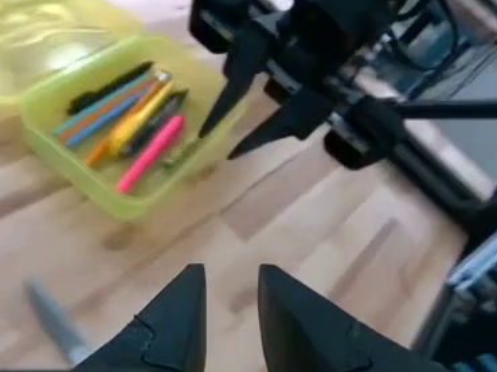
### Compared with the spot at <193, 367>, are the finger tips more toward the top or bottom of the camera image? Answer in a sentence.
The finger tips are nearer the top of the camera image than the spot at <193, 367>.

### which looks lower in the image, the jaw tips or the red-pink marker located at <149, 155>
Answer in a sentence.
In the image, the jaw tips appear lower than the red-pink marker located at <149, 155>.

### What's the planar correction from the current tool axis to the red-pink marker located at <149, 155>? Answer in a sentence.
It's 5.6 centimeters left and 3.5 centimeters down.

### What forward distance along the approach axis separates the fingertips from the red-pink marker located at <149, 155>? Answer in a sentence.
It's 31.3 centimeters.

